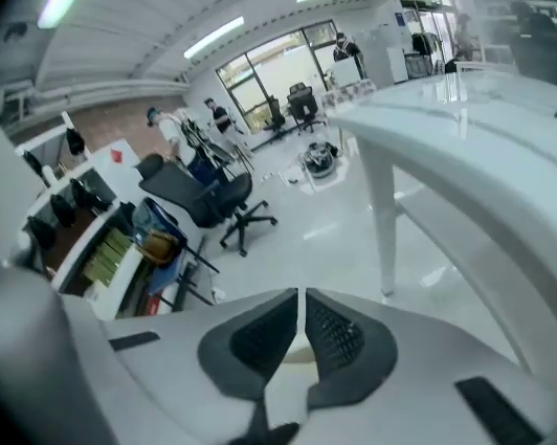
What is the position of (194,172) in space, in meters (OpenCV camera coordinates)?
(-1.130, -0.641, 1.949)

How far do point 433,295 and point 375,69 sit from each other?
521.6 centimetres

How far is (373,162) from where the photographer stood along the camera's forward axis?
0.232m

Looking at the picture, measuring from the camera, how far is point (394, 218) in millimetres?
305

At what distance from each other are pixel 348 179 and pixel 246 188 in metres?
0.961

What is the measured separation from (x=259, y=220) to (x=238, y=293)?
67.2 cm

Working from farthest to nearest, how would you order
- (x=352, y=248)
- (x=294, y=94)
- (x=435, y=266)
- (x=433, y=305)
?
(x=294, y=94) → (x=352, y=248) → (x=435, y=266) → (x=433, y=305)

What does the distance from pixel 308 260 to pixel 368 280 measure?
1.367ft

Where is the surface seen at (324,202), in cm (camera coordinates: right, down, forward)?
(40.9, -17.7, 137.6)

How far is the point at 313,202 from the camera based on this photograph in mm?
1452

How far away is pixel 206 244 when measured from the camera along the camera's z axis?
1962 mm

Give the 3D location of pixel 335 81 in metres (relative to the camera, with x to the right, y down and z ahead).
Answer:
(0.556, -1.485, 1.217)

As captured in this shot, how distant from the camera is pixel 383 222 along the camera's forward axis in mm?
325

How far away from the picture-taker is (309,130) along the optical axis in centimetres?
330.1

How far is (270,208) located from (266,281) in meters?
0.841

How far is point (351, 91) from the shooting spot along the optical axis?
1190 mm

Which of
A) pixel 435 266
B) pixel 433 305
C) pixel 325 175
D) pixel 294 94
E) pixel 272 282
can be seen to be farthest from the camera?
pixel 294 94

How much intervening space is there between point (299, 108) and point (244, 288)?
10.820ft

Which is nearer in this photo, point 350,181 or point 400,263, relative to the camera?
point 400,263

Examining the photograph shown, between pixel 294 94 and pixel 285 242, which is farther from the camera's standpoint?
pixel 294 94

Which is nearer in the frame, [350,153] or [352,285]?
[352,285]

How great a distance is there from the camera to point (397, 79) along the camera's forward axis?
264.2 centimetres

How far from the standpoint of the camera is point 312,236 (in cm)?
118.7
